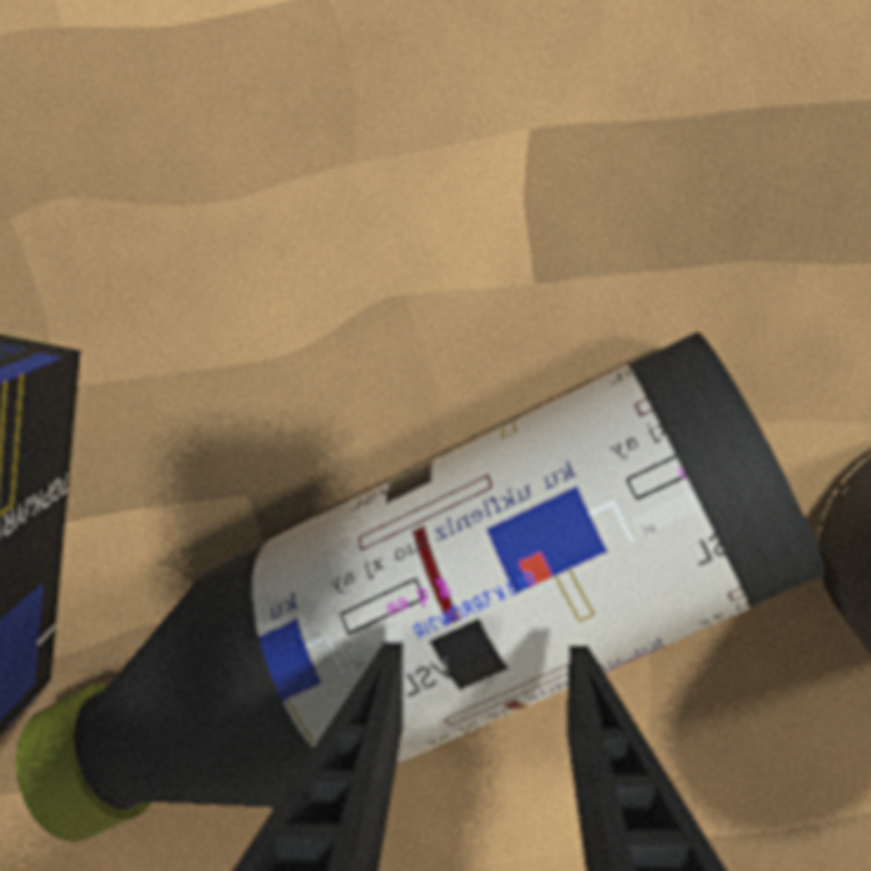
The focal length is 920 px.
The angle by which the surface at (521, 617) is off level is 1°.
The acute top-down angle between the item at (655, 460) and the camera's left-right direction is 28°.
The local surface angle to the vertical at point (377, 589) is 55°.
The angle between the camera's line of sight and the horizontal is 73°.
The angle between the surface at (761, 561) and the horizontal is 21°.
